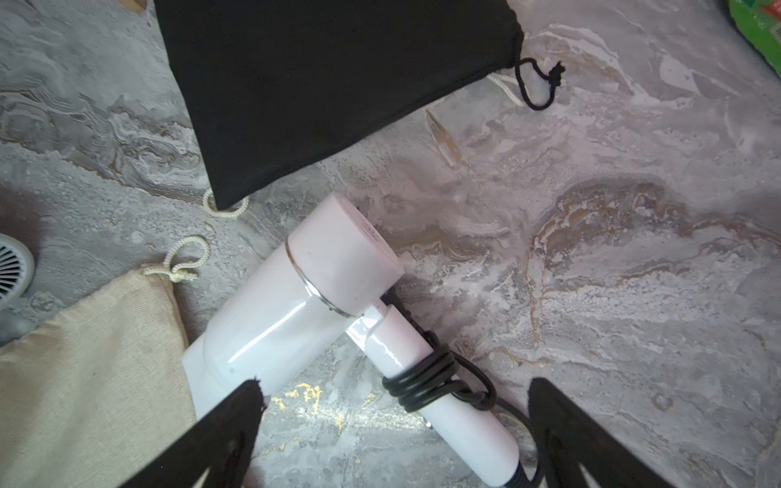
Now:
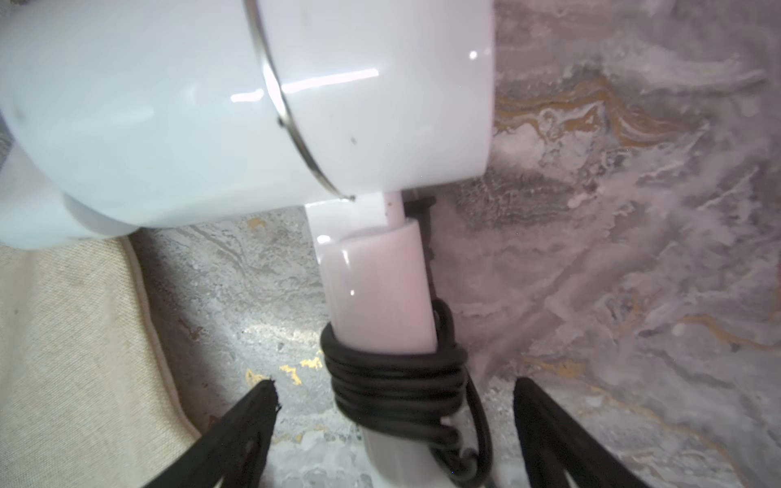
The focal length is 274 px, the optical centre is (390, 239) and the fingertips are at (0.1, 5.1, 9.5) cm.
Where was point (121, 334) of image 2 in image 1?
[175, 381]
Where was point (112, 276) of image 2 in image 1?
[172, 345]
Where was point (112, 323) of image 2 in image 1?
[168, 376]
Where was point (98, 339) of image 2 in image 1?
[154, 388]
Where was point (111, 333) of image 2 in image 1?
[165, 382]
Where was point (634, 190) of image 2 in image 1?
[460, 283]
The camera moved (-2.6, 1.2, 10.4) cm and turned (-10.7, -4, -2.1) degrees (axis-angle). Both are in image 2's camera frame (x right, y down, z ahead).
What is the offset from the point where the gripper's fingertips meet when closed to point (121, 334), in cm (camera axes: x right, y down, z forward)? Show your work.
In image 1: (175, 381)
Lens distortion: small
With the camera's turn undone = (175, 381) rotated by (10.7, 4, 2.1) degrees = (214, 310)
Shift in x = 214 - 121 = 93 px
Pixels from centre = 214 - 390 = -176 px
Depth = (focal length · move right - pixels from centre · move ahead) / shift = (274 · (-2.6) - (-176) · 10.4) / 93 = (-712.4 - (-1830.4)) / 93 = 1118 / 93 = 12.0 cm
Right of the camera ≈ -11.8 cm
Down from the camera ≈ 3.9 cm
From the fingertips = (right, down, depth) - fingertips = (-11.8, 3.9, 12.0) - (0.1, 5.1, 9.5) = (-11.9, -1.2, 2.5) cm
Between the fingers? no
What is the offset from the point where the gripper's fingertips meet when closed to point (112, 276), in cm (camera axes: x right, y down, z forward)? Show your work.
In image 1: (172, 345)
Lens distortion: small
With the camera's turn undone = (172, 345) rotated by (10.7, 4, 2.1) degrees = (208, 279)
Shift in x = 208 - 112 = 96 px
Pixels from centre = 208 - 390 = -182 px
Depth = (focal length · move right - pixels from centre · move ahead) / shift = (274 · (-2.6) - (-182) · 10.4) / 96 = (-712.4 - (-1892.8)) / 96 = 1180.4 / 96 = 12.3 cm
Right of the camera = (x - centre x) · depth / focal length = (112 - 390) · 12.3 / 274 = -12.5 cm
Down from the camera = (y - centre y) · depth / focal length = (276 - 239) · 12.3 / 274 = 1.7 cm
From the fingertips = (right, down, depth) - fingertips = (-12.5, 1.7, 12.3) - (0.1, 5.1, 9.5) = (-12.6, -3.4, 2.8) cm
Between the fingers? no
